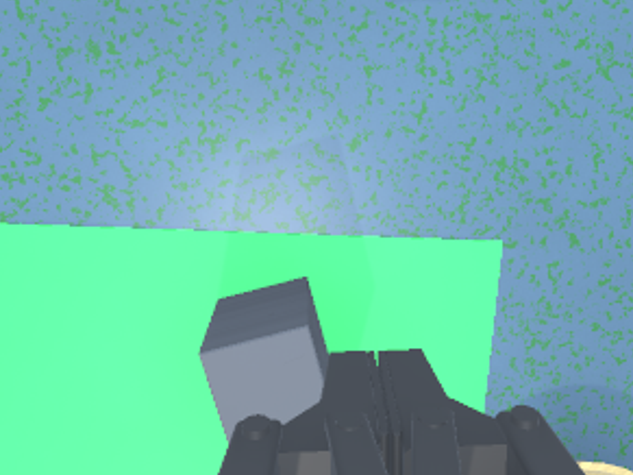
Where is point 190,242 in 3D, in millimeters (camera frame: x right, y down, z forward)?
(-41, 2, 208)

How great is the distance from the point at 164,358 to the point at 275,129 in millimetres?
87

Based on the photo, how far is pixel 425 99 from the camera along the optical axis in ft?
0.647

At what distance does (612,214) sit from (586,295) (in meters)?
0.030

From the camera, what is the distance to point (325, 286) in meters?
0.213

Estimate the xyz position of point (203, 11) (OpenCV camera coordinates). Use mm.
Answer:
(-35, -69, 188)

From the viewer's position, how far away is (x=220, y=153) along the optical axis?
20.1 centimetres

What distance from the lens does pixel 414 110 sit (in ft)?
0.650

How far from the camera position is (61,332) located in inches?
8.48

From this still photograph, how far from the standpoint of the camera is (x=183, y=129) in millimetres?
198

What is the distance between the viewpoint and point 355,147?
0.201m

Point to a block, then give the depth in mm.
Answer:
(264, 354), 174 mm

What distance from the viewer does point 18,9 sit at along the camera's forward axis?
0.187m
